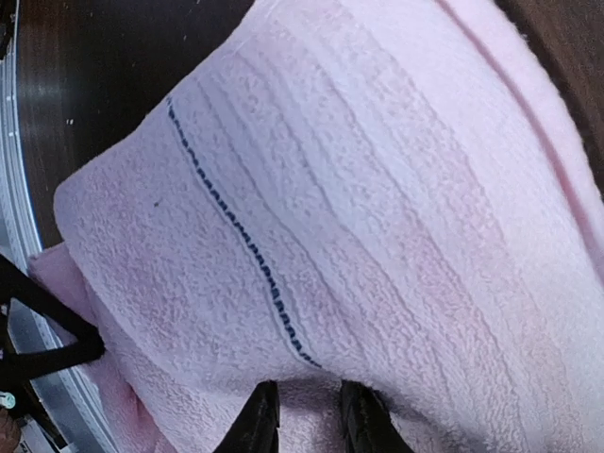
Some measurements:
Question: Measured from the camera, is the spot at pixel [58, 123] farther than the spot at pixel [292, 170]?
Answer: Yes.

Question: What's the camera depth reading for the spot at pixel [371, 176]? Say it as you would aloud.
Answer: Eighty millimetres.

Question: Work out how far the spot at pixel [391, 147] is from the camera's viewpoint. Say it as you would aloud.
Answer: Seventy-seven millimetres.

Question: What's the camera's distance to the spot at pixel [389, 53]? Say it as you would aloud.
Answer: Seventy-one millimetres.

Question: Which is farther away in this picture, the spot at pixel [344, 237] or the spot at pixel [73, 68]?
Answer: The spot at pixel [73, 68].

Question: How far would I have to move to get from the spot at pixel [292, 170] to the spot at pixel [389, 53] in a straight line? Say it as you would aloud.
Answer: Forty-one millimetres.

